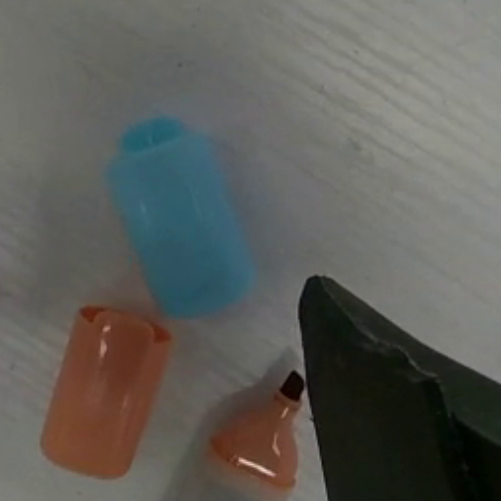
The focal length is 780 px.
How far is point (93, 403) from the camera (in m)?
0.179
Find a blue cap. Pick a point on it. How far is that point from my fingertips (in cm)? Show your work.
Where the fingertips would meet: pixel (131, 291), depth ~ 14.9 cm
Blue cap: pixel (166, 178), depth ~ 16.7 cm
Ahead = object depth - fingertip depth = 16.7 - 14.9 = 1.8 cm
Right of the fingertips ~ 0.7 cm
Down from the fingertips ~ -2.2 cm
Distance = sqrt(ahead**2 + right**2 + down**2) = sqrt(1.8**2 + 0.7**2 + (-2.2)**2) = 2.9 cm
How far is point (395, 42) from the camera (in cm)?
17.5
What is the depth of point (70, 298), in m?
0.192
